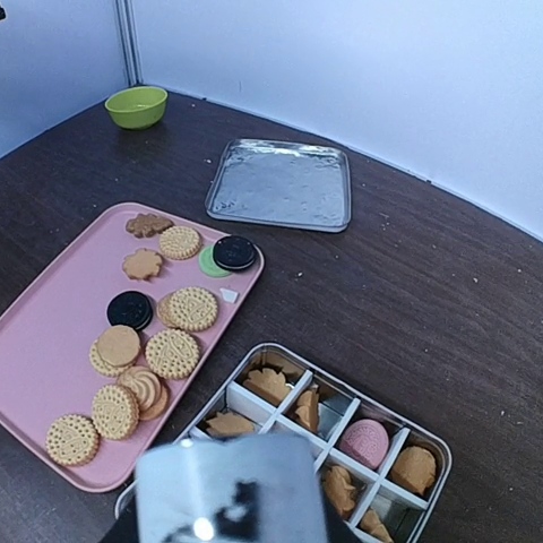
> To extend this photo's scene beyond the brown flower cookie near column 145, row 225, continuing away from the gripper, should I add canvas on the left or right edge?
left
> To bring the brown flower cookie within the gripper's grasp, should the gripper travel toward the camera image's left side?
yes
